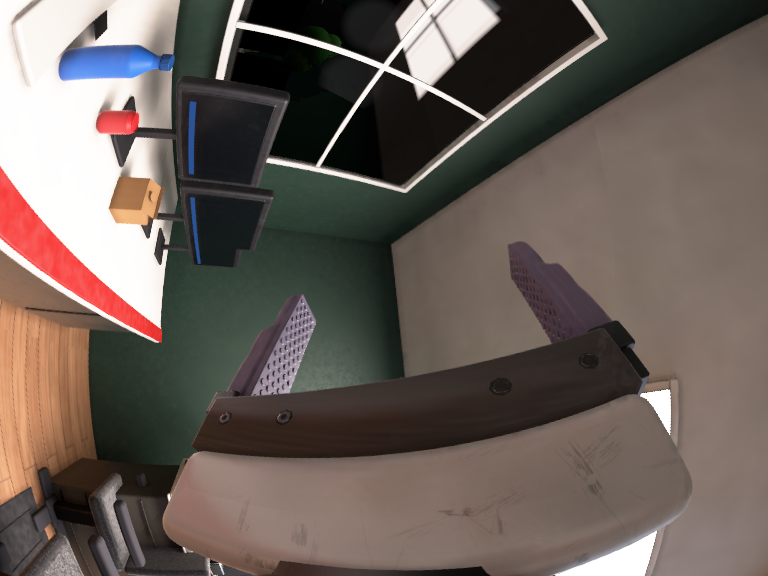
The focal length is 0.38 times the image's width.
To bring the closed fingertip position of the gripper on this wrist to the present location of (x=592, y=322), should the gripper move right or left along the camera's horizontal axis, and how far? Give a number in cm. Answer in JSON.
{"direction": "right", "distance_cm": 5.3}

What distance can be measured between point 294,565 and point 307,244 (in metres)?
2.884

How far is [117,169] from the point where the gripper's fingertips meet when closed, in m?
1.097

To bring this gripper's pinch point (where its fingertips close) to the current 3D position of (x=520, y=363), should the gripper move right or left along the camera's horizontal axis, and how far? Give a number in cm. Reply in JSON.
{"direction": "right", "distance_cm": 1.9}

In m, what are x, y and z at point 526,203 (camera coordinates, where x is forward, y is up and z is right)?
(1.836, 0.591, 0.996)

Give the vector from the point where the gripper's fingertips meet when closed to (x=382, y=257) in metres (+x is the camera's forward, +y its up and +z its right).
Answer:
(3.058, 0.332, -0.028)

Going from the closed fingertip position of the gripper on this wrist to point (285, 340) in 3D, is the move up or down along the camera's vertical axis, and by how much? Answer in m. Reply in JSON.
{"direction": "down", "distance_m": 0.025}

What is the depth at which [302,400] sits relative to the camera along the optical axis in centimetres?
6.8

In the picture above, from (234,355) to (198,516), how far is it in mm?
2484

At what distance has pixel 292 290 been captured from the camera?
2.584 meters

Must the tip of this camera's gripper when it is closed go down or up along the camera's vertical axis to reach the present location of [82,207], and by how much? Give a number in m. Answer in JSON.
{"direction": "up", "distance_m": 0.210}

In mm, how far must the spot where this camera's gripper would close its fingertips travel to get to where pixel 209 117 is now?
883

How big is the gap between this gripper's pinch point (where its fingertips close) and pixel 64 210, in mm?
804

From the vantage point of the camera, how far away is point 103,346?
5.102 ft

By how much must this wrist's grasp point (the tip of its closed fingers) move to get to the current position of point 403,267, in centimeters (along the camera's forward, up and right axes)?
(294.2, 21.5, 19.4)

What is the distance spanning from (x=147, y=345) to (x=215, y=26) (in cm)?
221.1

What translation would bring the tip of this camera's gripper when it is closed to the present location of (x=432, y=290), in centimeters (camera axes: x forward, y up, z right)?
(252.4, -2.4, 43.4)

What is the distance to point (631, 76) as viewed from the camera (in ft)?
3.147

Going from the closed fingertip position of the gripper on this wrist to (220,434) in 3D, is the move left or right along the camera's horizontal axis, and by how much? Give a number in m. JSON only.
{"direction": "left", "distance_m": 0.055}

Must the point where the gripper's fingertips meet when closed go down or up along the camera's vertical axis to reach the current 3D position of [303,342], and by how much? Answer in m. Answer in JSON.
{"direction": "down", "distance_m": 0.029}
